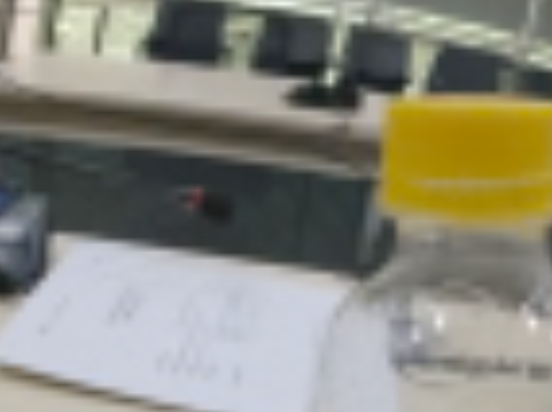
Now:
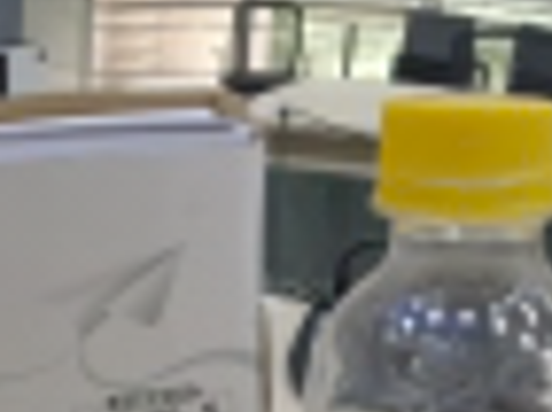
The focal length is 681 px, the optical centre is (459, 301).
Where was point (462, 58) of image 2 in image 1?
[210, 41]
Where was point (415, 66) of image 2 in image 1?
[164, 48]
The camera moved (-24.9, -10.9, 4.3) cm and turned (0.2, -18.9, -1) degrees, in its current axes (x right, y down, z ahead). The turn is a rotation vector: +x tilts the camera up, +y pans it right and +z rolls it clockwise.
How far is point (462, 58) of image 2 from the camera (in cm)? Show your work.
Match in image 1: (210, 41)
Lens distortion: too large to triangulate
Estimated depth: about 439.8 cm
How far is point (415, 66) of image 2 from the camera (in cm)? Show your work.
Match in image 1: (164, 48)
Lens distortion: too large to triangulate
Estimated depth: about 435.5 cm
